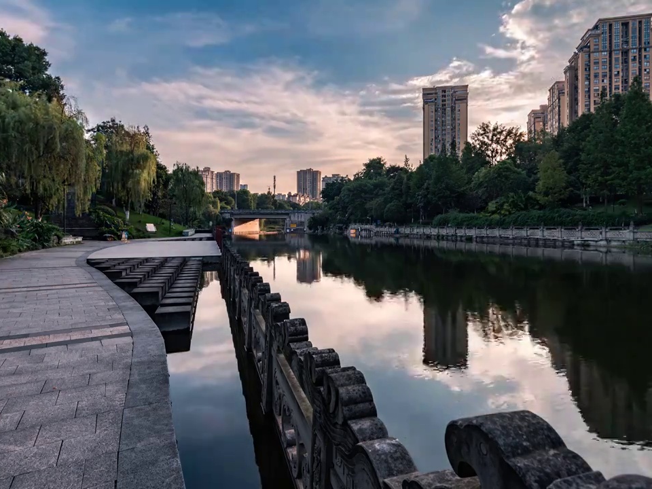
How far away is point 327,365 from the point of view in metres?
3.28

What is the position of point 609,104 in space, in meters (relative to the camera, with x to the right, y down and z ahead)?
(29.27, -14.42, 46.56)

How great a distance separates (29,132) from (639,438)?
93.8 ft

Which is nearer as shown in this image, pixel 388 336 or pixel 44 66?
pixel 388 336

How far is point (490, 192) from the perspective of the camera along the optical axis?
5728 cm

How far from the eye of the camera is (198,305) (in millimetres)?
15442

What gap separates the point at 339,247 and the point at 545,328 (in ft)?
118

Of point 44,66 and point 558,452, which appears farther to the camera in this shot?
point 44,66

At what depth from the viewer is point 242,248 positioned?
1777 inches

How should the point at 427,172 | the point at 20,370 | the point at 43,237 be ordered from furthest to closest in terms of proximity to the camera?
the point at 427,172 > the point at 43,237 > the point at 20,370

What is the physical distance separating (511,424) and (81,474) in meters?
2.77

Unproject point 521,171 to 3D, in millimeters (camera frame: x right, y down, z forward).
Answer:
(23478, -8773, 55052)

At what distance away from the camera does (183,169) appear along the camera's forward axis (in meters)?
52.1

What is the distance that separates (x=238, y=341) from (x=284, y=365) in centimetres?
611

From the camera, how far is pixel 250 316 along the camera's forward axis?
8764mm

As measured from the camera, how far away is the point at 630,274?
58.8ft

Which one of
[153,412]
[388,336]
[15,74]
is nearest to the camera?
[153,412]

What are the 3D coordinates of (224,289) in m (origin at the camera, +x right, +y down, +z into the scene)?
(-3.88, 1.75, 18.71)

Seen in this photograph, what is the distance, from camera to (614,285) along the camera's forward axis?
50.3 feet

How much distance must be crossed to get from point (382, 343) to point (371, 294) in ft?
21.7

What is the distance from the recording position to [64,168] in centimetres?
2673

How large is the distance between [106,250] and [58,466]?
78.8 feet
